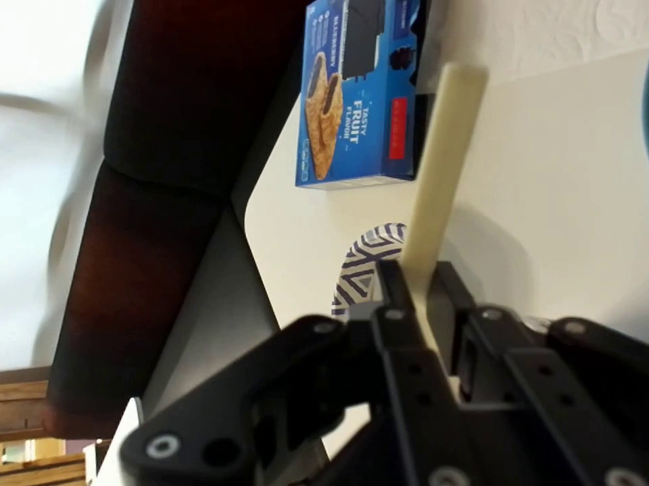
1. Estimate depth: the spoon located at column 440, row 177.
Maybe 14.4 cm.
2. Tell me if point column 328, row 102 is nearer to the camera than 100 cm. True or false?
true
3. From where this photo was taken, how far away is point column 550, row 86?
About 34.0 cm from the camera.
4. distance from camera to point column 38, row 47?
Its depth is about 106.0 cm.
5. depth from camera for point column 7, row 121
Close to 115.1 cm.
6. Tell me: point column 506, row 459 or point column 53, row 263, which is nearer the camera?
Point column 506, row 459 is closer to the camera.
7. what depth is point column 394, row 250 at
It's 43.8 cm away.
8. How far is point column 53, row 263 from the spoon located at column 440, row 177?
Roughly 158.2 cm in a straight line.
